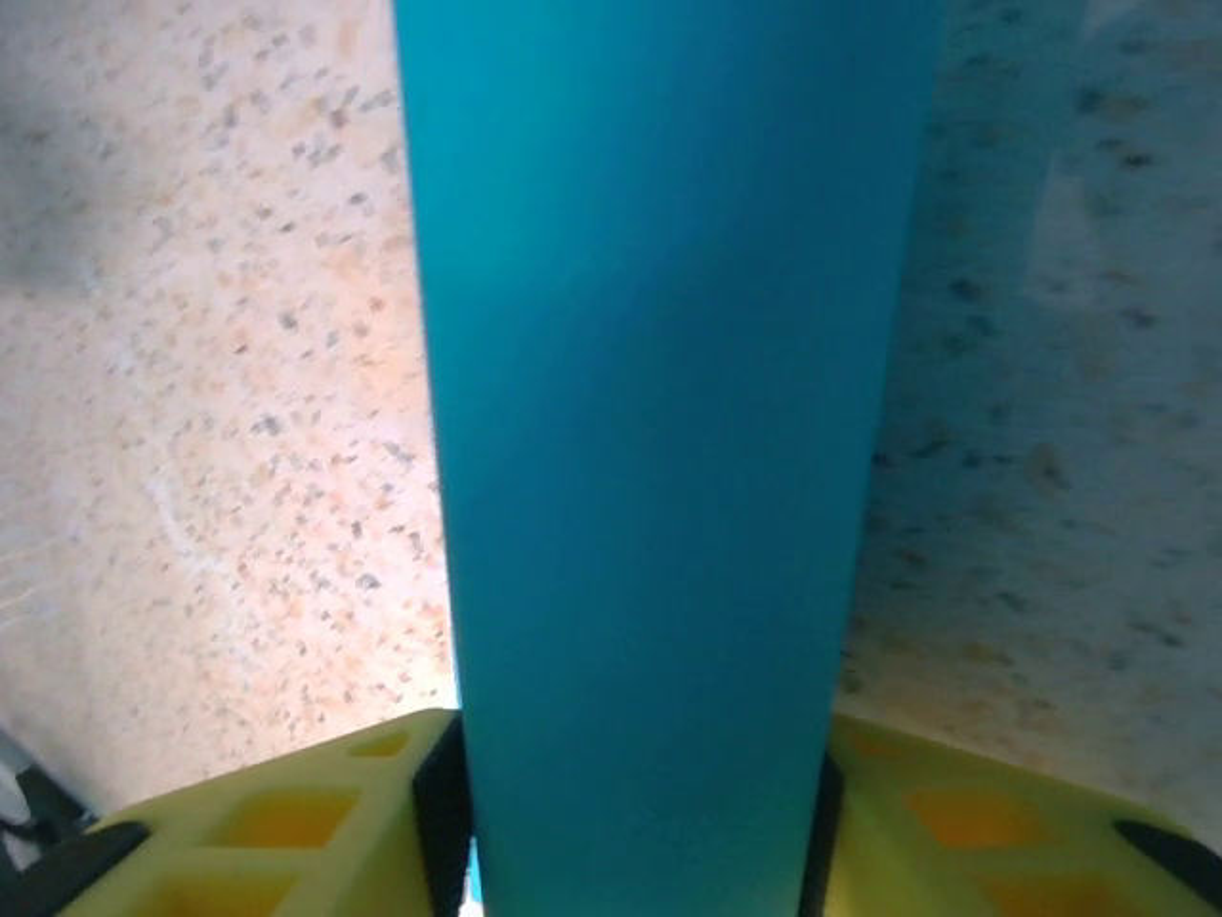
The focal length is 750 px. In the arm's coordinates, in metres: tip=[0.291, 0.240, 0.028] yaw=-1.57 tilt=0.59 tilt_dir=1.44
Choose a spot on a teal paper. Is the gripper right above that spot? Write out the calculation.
Teal paper: pixel (663, 186)
Where the gripper would land: (624, 744)
Gap right in the image ≈ 0.013 m
Gap up in the image ≈ 0.066 m
Image right, in the arm's axes = (cos(yaw), sin(yaw)) = (cos(-1.57), sin(-1.57)) = (0.001, -1.000)
Image up, in the arm's axes = (-sin(yaw), cos(yaw)) = (1.000, 0.001)
Move = gap right × image right + gap up × image up = 0.013 × (0.001, -1.000) + 0.066 × (1.000, 0.001) = (0.066, -0.013) m
Goal = tip + move = (0.291, 0.240) + (0.066, -0.013) = (0.357, 0.227) m
Length of the move = √(0.066² + (-0.013)²) = 0.067 m
Lined up (within 0.02 m)? 0.067 ≥ 0.02, so no
